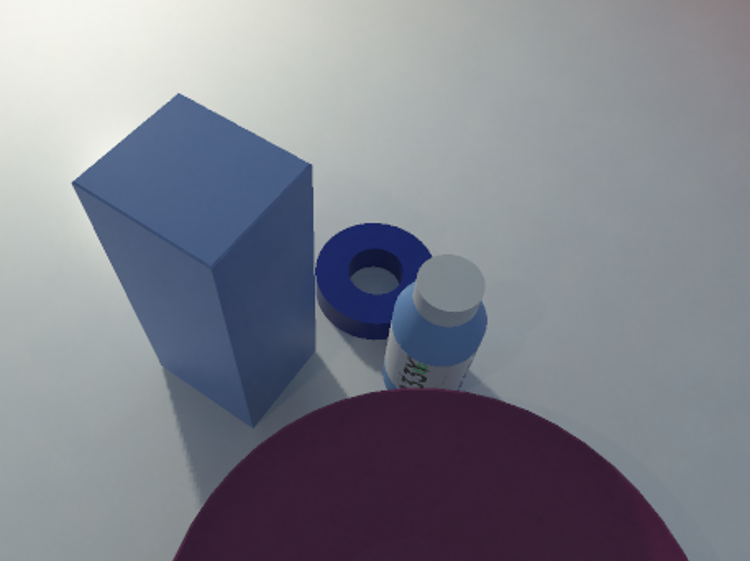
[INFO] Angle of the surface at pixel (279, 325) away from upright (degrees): 0
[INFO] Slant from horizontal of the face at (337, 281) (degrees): 0
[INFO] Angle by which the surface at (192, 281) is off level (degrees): 90
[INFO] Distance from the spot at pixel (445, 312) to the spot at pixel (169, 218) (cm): 12.0
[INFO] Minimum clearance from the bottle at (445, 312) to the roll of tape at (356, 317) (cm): 0.5
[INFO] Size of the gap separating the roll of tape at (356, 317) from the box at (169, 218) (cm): 1.9
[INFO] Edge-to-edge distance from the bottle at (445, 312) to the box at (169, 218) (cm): 3.9
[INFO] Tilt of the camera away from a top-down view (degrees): 34
